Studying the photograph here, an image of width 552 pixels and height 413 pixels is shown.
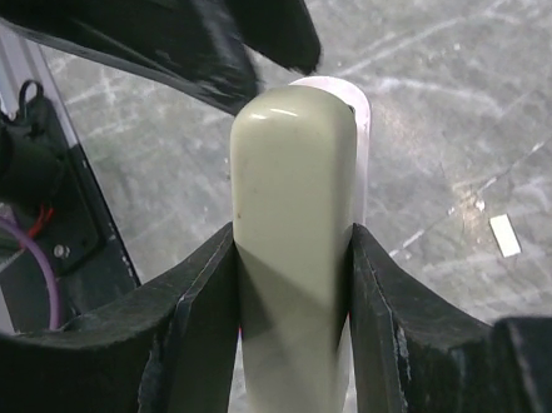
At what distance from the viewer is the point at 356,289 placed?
116mm

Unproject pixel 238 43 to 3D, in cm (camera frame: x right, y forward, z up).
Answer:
(-1.0, 13.5, 4.5)

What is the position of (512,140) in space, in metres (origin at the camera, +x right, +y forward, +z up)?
(0.167, 0.333, 0.046)

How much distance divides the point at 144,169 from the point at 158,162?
0.01 meters

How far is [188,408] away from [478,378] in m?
0.06

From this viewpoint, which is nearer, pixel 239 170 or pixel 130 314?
pixel 130 314

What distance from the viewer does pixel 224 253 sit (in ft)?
0.39

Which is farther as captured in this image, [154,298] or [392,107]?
[392,107]

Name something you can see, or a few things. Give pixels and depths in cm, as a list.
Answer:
- stapler [293,254]: 12.1 cm

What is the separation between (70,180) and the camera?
0.48 metres

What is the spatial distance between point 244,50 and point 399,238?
0.24 metres

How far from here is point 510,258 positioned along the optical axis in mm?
315

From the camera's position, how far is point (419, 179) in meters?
0.35

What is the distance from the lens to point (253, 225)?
12.0 centimetres

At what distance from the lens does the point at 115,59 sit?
14.7 centimetres

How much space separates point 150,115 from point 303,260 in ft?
1.27

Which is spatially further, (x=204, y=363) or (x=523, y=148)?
(x=523, y=148)

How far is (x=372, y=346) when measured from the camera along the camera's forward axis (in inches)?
3.29
